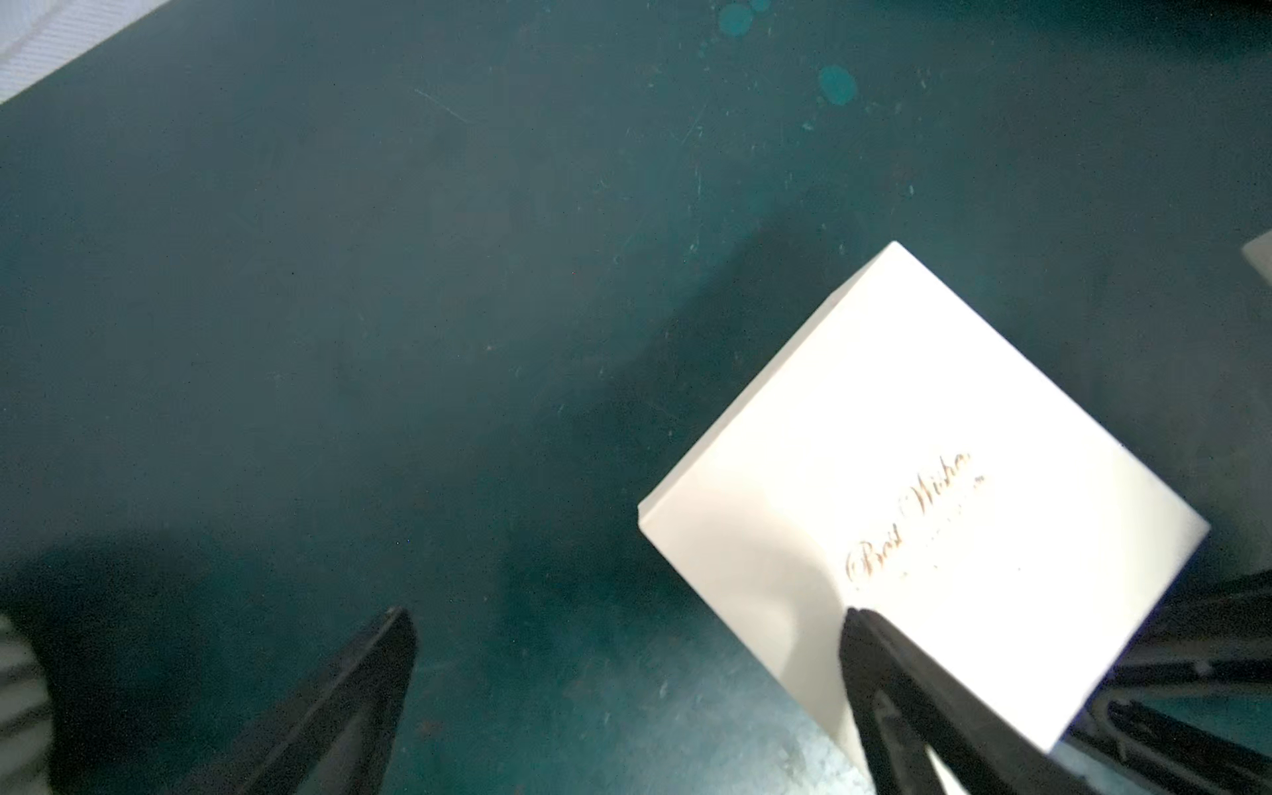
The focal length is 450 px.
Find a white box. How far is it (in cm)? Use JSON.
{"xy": [903, 462], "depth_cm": 9.8}
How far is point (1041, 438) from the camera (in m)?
0.10
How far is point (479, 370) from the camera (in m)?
0.14
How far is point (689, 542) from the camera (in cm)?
9.7
